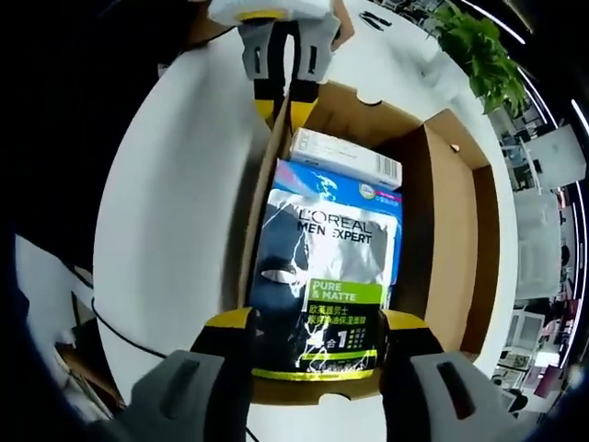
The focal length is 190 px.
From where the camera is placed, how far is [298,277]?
0.468 feet

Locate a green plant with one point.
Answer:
[479,55]

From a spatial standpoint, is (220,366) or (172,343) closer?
(220,366)

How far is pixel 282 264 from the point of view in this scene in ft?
0.464

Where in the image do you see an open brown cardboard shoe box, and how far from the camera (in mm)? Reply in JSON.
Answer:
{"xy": [452, 230], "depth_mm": 172}

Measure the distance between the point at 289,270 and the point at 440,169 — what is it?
0.626 ft

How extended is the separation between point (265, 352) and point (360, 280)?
0.325ft

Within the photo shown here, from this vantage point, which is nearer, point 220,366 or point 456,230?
point 220,366

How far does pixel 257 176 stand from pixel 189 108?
0.508 ft

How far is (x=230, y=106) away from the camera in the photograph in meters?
0.215

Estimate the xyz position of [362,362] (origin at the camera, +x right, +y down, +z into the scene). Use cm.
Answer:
(5.1, 12.8, 14.1)

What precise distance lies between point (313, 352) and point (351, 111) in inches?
9.41

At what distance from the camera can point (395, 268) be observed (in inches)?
6.67

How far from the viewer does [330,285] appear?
14.8 cm

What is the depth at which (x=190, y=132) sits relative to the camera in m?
0.196

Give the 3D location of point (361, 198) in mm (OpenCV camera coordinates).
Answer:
(50, -24, 173)

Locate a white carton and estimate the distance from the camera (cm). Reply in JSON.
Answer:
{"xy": [346, 159], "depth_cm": 17.0}

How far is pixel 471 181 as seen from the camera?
218 millimetres

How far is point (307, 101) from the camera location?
0.501 feet

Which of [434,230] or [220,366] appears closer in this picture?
[220,366]
